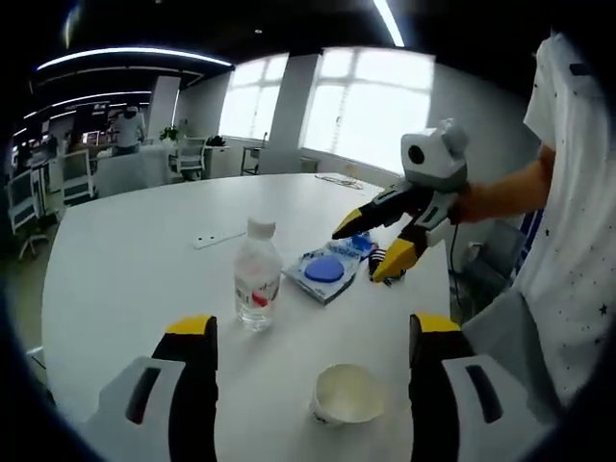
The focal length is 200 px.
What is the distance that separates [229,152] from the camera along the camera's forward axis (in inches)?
124.26

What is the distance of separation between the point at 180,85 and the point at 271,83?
379.1 cm

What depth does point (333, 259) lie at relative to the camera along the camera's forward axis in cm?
48.9

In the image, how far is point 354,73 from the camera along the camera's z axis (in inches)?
86.25

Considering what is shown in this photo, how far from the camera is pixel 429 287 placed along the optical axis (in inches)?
18.30

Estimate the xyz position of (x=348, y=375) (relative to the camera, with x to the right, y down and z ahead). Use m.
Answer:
(0.036, 0.151, 0.166)

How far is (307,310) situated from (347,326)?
0.076 meters

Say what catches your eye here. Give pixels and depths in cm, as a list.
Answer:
- bottle (255, 287): 22.7 cm
- paper cup (347, 394): 15.5 cm
- blue packet (325, 272): 43.3 cm

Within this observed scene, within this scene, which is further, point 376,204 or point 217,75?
point 217,75

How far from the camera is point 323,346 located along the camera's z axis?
269 millimetres

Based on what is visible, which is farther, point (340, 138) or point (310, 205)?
point (340, 138)

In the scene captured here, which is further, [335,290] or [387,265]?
[335,290]

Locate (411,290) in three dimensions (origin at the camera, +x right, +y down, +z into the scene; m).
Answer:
(0.240, 0.151, 0.442)

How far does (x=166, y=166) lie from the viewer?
0.840 m

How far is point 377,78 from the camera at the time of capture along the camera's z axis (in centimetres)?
205.3

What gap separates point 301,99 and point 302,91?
13.7 centimetres

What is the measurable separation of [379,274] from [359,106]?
276.7 cm

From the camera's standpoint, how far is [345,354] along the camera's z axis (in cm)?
25.9
